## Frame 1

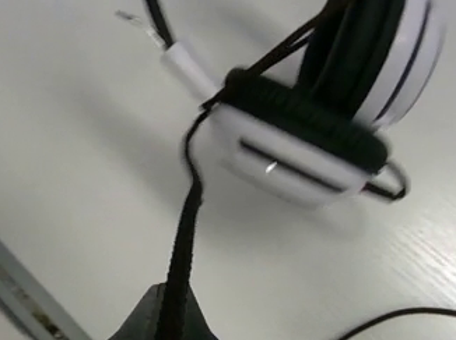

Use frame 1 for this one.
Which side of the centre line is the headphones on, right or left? right
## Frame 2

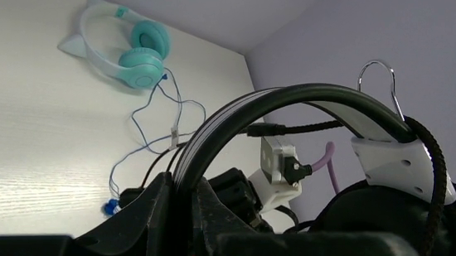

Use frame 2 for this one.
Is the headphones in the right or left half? left
